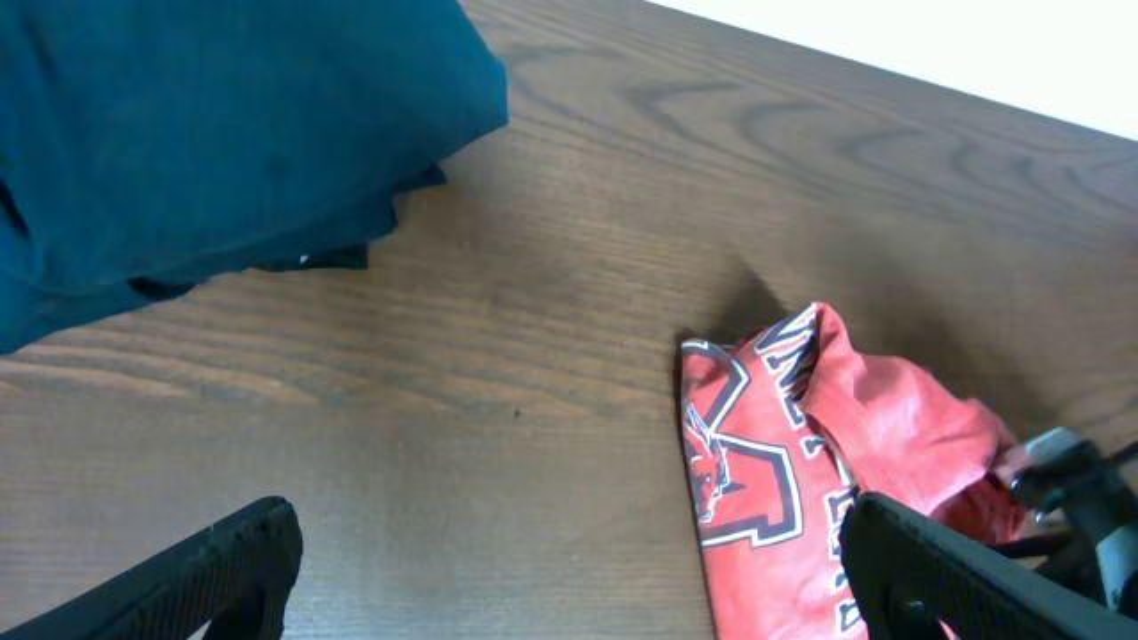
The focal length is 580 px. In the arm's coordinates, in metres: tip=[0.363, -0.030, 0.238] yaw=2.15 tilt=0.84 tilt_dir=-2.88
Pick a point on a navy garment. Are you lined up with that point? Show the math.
Navy garment: at (223, 125)
Spot straight below the gripper: (421, 518)
Gap right in the image: about -0.105 m
Gap up in the image: about 0.155 m
Image right, in the arm's axes = (cos(yaw), sin(yaw)) = (cos(2.15), sin(2.15)) = (-0.547, 0.837)
Image up, in the arm's axes = (-sin(yaw), cos(yaw)) = (-0.837, -0.547)
Move = gap right * image right + gap up * image up = -0.105 * (-0.547, 0.837) + 0.155 * (-0.837, -0.547) = (-0.072, -0.173) m
New position = tip + move = (0.363, -0.030) + (-0.072, -0.173) = (0.291, -0.203) m
Length of the move = sqrt((-0.072)^2 + (-0.173)^2) = 0.187 m
Lined up (within 0.02 m)? 0.187 >= 0.02, so no
